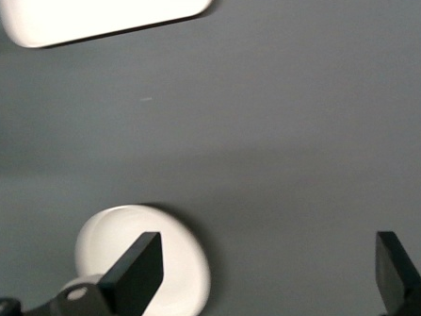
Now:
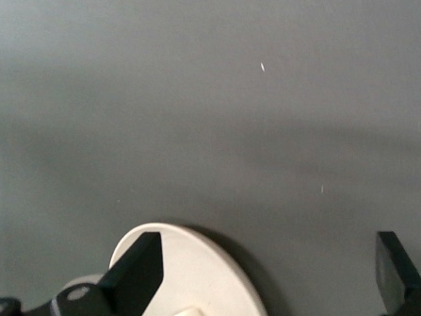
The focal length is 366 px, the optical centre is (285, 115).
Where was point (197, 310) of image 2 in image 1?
hidden
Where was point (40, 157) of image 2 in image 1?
[0, 206]
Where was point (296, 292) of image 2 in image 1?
[202, 215]
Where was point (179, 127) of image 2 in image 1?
[106, 148]
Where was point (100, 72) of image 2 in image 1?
[37, 130]
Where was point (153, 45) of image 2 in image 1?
[73, 104]
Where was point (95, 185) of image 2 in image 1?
[55, 208]
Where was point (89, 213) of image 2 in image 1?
[55, 229]
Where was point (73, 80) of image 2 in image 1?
[16, 142]
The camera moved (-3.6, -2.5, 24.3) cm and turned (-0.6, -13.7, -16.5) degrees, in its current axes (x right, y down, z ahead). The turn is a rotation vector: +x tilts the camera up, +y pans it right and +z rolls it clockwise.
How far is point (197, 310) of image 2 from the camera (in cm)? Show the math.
In image 1: hidden, so can't triangulate
Estimated depth ~ 33.6 cm
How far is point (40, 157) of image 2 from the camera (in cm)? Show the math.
In image 1: (0, 206)
Lens distortion: too large to triangulate
Estimated depth ~ 44.4 cm
